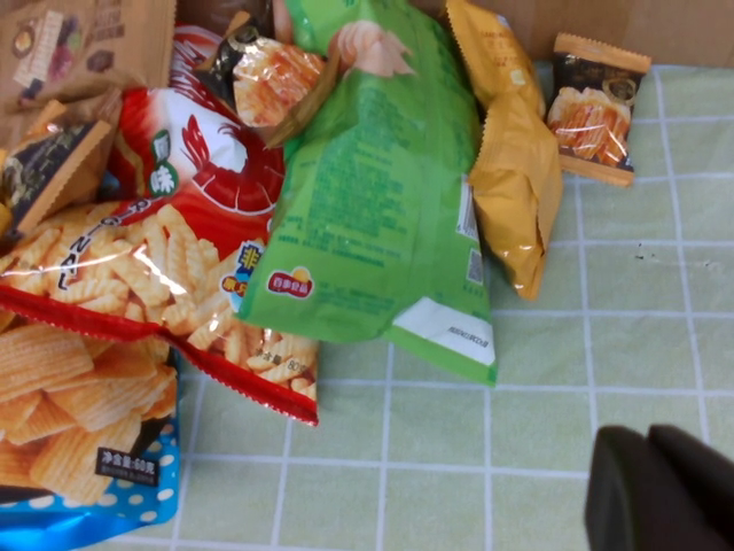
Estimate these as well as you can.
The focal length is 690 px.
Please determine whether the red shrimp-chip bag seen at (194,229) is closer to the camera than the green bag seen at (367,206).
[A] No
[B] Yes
A

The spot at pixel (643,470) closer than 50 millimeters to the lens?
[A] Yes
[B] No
B

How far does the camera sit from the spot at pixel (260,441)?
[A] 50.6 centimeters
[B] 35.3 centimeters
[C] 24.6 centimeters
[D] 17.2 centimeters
B

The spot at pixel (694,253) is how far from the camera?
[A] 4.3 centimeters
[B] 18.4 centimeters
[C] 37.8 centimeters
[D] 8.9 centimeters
C

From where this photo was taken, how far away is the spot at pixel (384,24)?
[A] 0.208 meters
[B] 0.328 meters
B

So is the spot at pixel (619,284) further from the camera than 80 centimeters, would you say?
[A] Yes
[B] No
B

